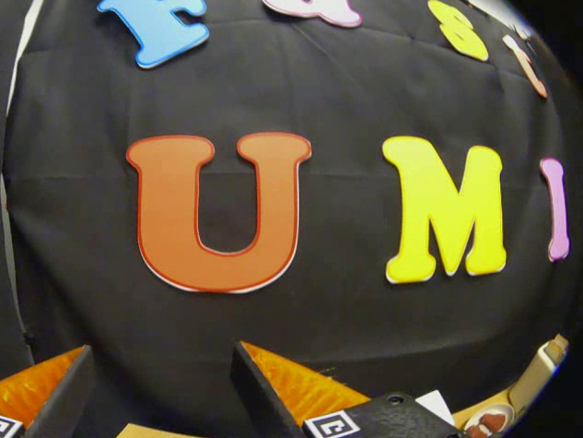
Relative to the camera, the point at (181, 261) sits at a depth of 43.7 centimetres.
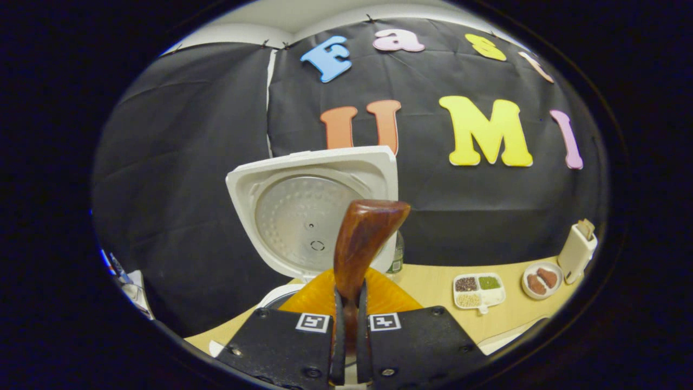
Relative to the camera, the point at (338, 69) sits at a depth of 57.0 centimetres.
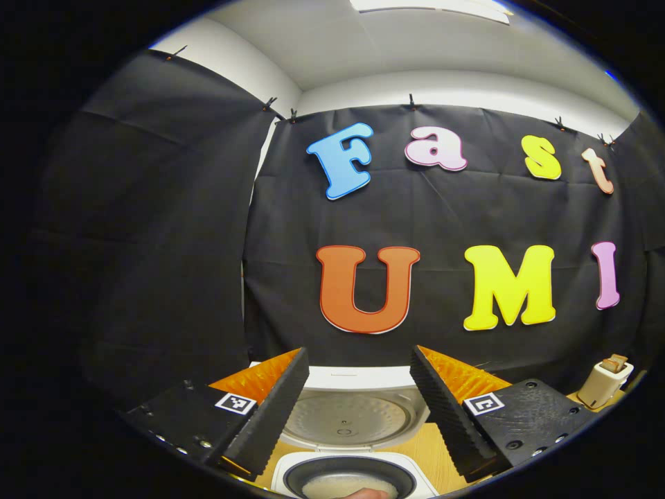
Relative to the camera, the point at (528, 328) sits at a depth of 42.3 centimetres.
